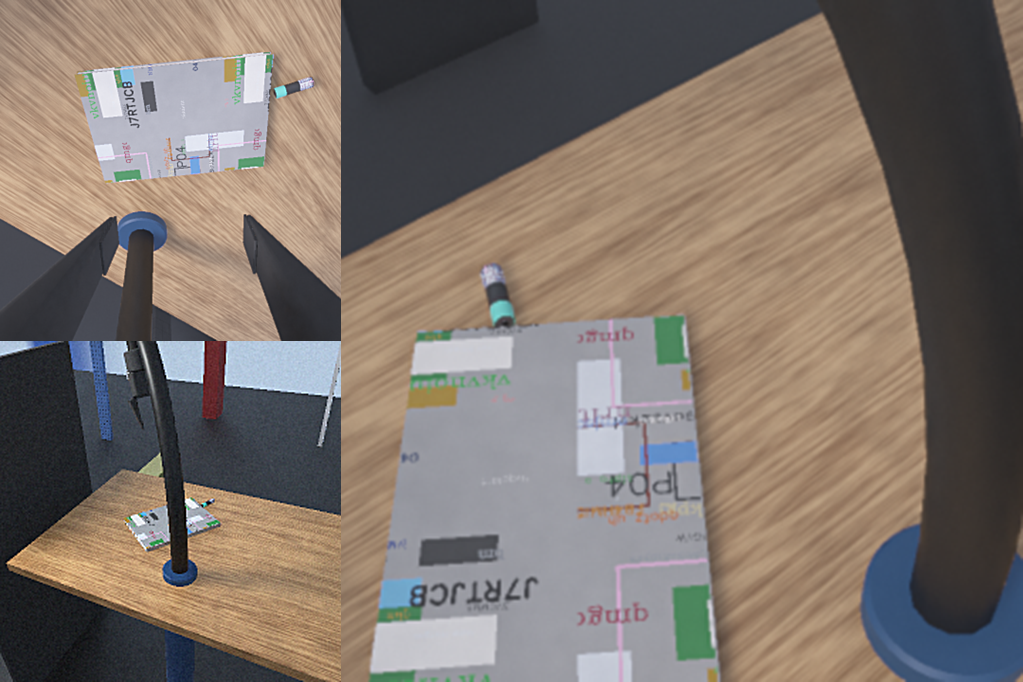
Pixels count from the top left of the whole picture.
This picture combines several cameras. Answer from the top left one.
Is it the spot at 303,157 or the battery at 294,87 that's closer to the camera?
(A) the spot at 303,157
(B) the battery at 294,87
B
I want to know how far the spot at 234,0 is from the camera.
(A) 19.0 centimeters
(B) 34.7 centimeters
B
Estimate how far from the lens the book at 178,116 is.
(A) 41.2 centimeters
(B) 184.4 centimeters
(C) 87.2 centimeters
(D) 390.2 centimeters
A
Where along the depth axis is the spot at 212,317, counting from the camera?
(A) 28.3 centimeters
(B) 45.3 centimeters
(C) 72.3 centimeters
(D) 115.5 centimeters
C
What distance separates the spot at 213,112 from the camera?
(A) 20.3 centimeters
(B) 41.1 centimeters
B
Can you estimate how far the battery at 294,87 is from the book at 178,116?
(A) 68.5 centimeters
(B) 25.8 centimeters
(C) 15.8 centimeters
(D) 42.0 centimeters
C
